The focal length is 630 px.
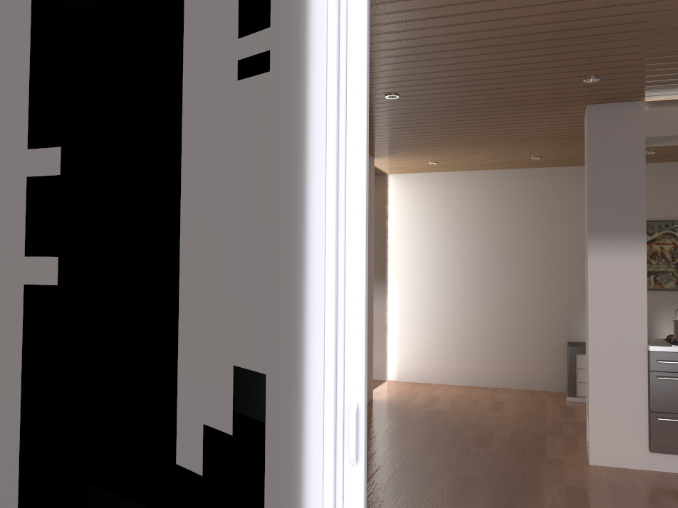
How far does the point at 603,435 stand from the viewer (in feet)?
15.4

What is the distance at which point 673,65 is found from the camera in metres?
3.86

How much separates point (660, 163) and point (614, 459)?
4021 mm

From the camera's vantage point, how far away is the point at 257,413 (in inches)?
71.1

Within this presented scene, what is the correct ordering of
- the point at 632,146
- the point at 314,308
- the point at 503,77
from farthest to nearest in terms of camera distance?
the point at 632,146 > the point at 503,77 > the point at 314,308

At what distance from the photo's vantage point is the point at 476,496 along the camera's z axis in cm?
403

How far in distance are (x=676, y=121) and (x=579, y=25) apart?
1.81 m

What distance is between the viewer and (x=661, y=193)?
7252 mm

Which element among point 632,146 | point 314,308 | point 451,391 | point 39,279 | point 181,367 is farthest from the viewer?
point 451,391

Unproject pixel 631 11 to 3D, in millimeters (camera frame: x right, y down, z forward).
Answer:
(1424, -1182, 3064)

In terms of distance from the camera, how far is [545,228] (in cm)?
765

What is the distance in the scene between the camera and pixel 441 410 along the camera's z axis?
6.51 meters

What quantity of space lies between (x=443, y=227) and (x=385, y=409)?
2.61m

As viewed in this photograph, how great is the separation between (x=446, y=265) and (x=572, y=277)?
4.97ft

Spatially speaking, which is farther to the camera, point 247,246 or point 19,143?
point 19,143

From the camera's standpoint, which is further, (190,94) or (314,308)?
(190,94)

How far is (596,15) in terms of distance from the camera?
3.11m

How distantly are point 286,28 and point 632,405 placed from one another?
4036 millimetres

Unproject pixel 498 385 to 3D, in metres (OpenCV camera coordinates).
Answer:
(1.96, 1.62, 7.78)

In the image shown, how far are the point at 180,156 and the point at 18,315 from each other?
789mm

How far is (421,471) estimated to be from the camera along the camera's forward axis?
452 cm

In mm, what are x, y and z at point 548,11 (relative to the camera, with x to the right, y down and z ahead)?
(1021, -1184, 3063)
